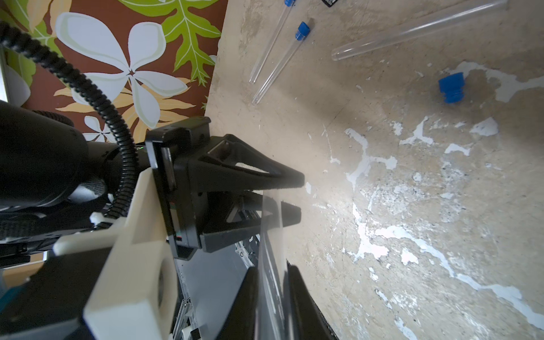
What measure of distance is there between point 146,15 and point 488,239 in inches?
27.16

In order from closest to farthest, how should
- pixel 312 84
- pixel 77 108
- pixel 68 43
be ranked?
pixel 312 84 → pixel 68 43 → pixel 77 108

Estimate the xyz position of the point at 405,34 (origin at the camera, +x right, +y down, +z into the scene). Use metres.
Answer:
(0.138, -0.129, 0.196)

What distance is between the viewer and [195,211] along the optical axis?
0.14m

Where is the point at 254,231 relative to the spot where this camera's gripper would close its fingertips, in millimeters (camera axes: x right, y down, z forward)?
(-13, -6, 53)

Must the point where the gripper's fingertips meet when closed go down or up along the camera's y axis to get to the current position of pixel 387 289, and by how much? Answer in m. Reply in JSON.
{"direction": "down", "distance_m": 0.074}

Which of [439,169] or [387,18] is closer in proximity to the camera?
[439,169]

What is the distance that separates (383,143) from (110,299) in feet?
0.80

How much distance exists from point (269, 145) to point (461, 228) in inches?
10.97

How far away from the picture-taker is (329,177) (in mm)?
267

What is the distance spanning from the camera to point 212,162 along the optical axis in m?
0.13

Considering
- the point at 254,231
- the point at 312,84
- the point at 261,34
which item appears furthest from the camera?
the point at 261,34

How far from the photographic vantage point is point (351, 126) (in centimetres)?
24.1

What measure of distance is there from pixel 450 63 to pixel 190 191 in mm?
241

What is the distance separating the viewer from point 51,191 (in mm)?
119

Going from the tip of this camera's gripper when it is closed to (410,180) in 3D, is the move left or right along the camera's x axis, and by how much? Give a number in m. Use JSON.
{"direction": "right", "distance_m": 0.142}

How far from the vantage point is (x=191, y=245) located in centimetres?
14.6

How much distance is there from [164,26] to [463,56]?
0.60m

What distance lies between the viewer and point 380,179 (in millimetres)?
216

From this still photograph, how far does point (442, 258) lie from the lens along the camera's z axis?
176 millimetres

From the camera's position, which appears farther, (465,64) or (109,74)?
(109,74)

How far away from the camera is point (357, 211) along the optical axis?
9.35 inches

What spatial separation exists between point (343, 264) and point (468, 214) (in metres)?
0.14

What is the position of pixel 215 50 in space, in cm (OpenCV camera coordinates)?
(-16.8, -33.6, 57.5)

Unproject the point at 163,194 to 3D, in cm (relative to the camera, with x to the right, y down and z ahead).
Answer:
(-7.4, 1.6, 13.1)

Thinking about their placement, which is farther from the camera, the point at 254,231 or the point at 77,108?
the point at 77,108

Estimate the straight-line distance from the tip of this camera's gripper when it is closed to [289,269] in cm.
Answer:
1.0
